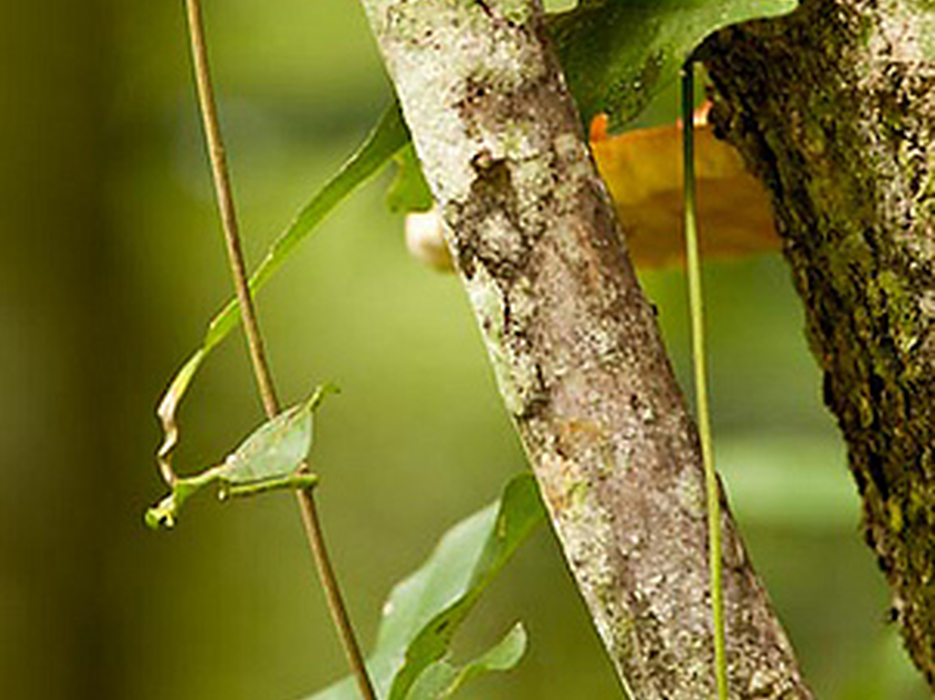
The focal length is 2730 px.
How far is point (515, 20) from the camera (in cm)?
62.9
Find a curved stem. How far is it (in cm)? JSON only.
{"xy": [230, 236], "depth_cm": 66.4}
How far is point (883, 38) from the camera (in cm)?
65.7
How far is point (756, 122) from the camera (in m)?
0.718
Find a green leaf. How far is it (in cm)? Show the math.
Pixel: (280, 255)
Opposite edges: (159, 459), (397, 103)
Size in pixels = sqrt((397 - 159)^2 + (459 - 103)^2) = 428 px
True size: about 10.6 cm
Distance from the camera = focal length * true size / size in pixels = 2730 * 10.6 / 428 = 67.6 cm
